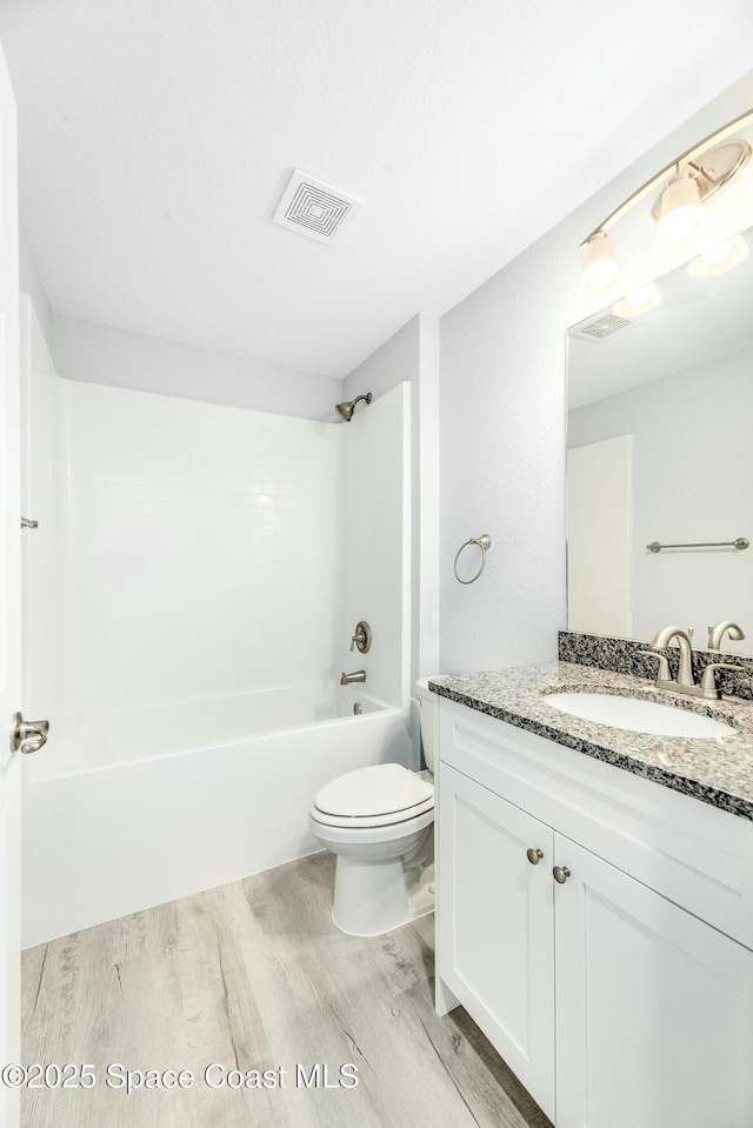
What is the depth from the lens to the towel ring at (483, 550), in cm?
197.7
